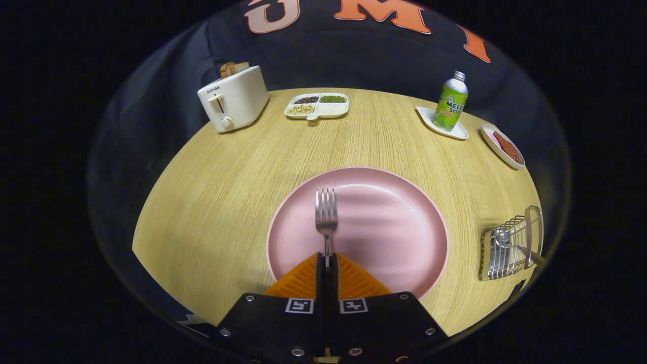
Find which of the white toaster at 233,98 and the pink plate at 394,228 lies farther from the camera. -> white toaster
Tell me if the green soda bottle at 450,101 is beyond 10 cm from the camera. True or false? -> true
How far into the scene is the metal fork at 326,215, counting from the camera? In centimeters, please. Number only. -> 18.2
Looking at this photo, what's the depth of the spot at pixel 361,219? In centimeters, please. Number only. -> 19.3
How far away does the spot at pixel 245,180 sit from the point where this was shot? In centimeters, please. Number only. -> 24.8
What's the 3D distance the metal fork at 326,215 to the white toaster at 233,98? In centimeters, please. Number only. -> 33.7
